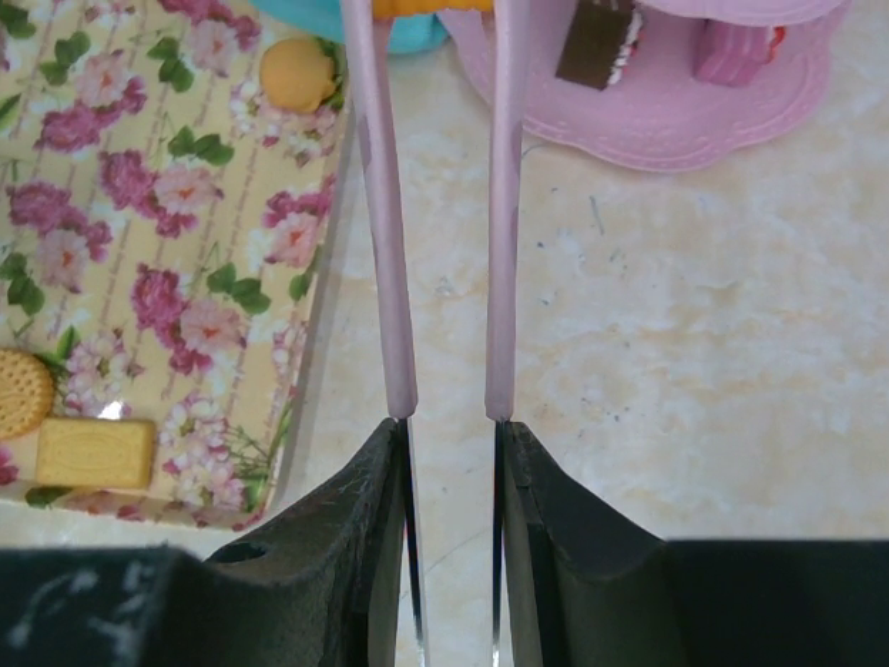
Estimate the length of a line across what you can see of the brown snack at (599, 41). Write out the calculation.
True size ≈ 3.7 cm
Opposite edges: (569, 31), (631, 52)
Apparent size = √((631 − 569)² + (52 − 31)²) = 65 px
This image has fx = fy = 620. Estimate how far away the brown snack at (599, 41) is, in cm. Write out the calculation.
Depth = focal length × true size ÷ apparent size = 620 × 3.7 ÷ 65 = 35.3 cm
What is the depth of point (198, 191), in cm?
34.6
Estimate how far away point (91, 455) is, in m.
0.317
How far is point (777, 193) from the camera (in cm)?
37.6
